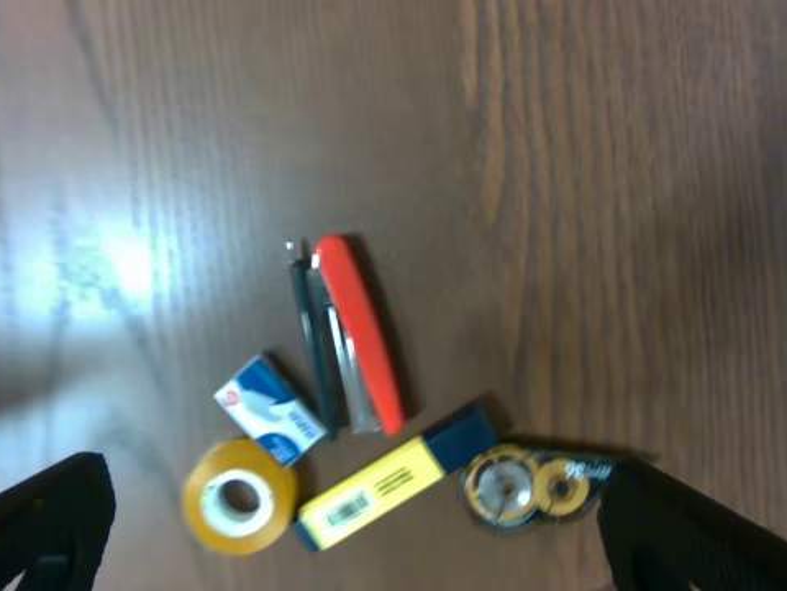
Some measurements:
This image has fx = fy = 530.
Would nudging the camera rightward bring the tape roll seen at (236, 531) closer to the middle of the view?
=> No
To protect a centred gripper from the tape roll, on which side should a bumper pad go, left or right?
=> Left
